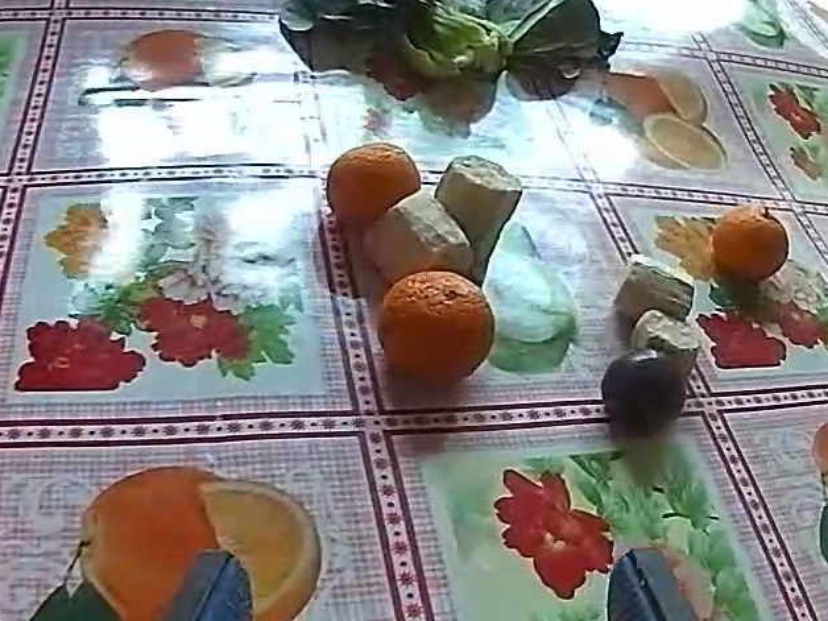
> With y pointing up, when moving the mouse from the dark round fruit at pixel (640, 388) to the beige chunk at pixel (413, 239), is the vertical offset positive or negative?
Positive.
> If this photo were turned upside down, which would then appear lower in it: the dark round fruit at pixel (640, 388) or the beige chunk?
The beige chunk.
> Which is horizontally closer to the image's left edge, the beige chunk or the dark round fruit at pixel (640, 388)?
The beige chunk.
> After swapping the positions of the dark round fruit at pixel (640, 388) and the beige chunk in an editor, which side of the dark round fruit at pixel (640, 388) is the beige chunk on, right or left?
Right.
